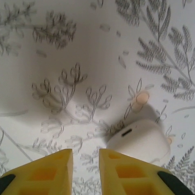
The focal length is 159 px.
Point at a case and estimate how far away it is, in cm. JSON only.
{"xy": [139, 142], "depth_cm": 11.0}
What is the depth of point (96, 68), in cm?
10.0
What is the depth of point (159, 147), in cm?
11.3
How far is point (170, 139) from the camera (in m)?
0.143
